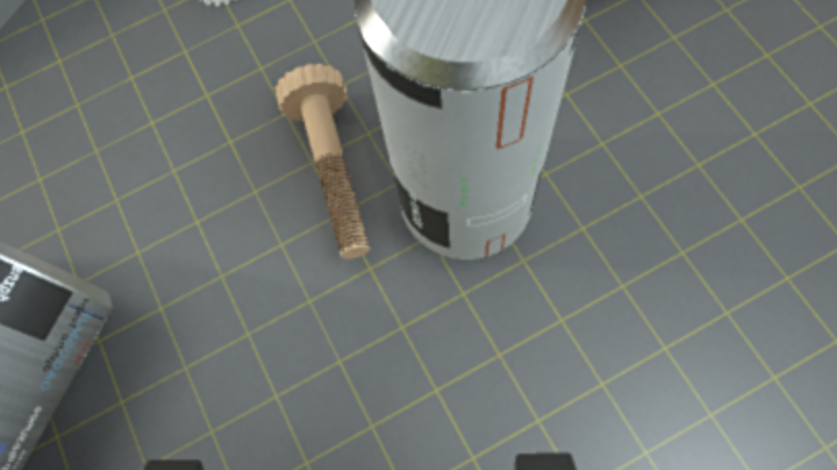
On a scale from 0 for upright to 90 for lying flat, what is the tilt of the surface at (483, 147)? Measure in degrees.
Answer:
Around 0 deg
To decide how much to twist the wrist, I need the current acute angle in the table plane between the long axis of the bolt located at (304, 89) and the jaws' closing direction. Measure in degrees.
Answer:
Around 75 deg
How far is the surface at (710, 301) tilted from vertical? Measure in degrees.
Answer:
Around 90 deg
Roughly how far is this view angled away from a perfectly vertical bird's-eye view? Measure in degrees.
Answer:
Around 20 deg
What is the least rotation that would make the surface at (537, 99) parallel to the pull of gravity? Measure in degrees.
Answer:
Around 0 deg
